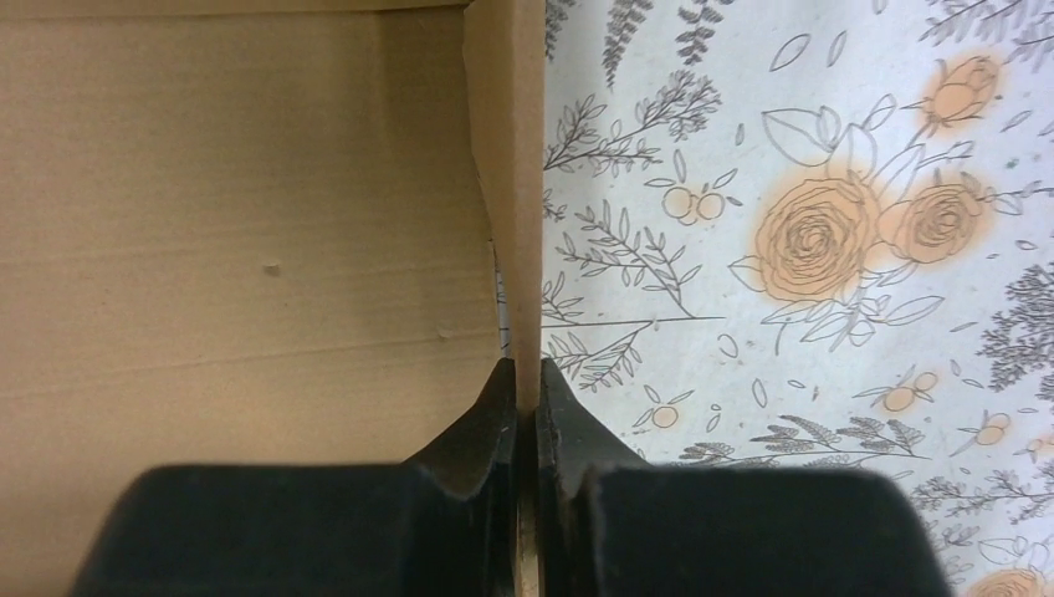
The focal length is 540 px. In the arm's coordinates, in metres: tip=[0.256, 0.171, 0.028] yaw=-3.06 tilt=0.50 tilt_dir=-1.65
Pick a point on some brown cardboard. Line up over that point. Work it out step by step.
Brown cardboard: at (246, 299)
Spot straight below the gripper: (524, 337)
Gap right in the image ≈ -0.080 m
Gap up in the image ≈ 0.018 m
Image right, in the arm's axes = (cos(yaw), sin(yaw)) = (cos(-3.06), sin(-3.06)) = (-0.997, -0.082)
Image up, in the arm's axes = (-sin(yaw), cos(yaw)) = (0.082, -0.997)
Move = gap right × image right + gap up × image up = -0.080 × (-0.997, -0.082) + 0.018 × (0.082, -0.997) = (0.081, -0.011) m
New position = tip + move = (0.256, 0.171) + (0.081, -0.011) = (0.337, 0.160) m
Distance to move = √(0.081² + (-0.011)²) = 0.082 m
Lined up already (within 0.02 m)? 0.082 ≥ 0.02, so no
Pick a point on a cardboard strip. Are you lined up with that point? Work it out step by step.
Cardboard strip: at (502, 24)
Spot straight below the gripper: (524, 337)
Gap right in the image ≈ -0.005 m
Gap up in the image ≈ 0.086 m
Image right, in the arm's axes = (cos(yaw), sin(yaw)) = (cos(-3.06), sin(-3.06)) = (-0.997, -0.082)
Image up, in the arm's axes = (-sin(yaw), cos(yaw)) = (0.082, -0.997)
Move = gap right × image right + gap up × image up = -0.005 × (-0.997, -0.082) + 0.086 × (0.082, -0.997) = (0.012, -0.085) m
New position = tip + move = (0.256, 0.171) + (0.012, -0.085) = (0.268, 0.086) m
Distance to move = √(0.012² + (-0.085)²) = 0.086 m
Lined up (within 0.02 m)? 0.086 ≥ 0.02, so no
